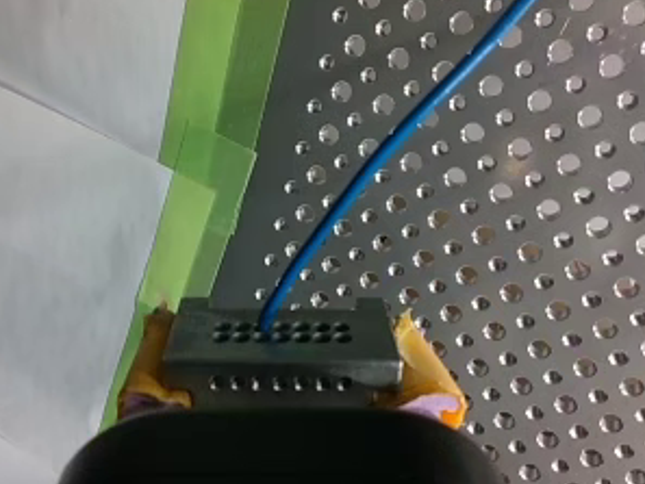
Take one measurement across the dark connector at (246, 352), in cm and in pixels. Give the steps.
Real size ≈ 4.3 cm
Opposite edges: (161, 352), (398, 352)
Size in the image = 398 - 161 = 237 px
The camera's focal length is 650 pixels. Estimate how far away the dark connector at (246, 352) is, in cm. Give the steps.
Depth = focal length * real size / size in the image = 650 * 4.3 / 237 = 11.8 cm
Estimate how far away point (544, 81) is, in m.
0.262
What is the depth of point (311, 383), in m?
0.117
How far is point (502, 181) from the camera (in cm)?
27.8
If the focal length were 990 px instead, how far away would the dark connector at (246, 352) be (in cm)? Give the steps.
Depth = focal length * real size / size in the image = 990 * 4.3 / 237 = 18.0 cm
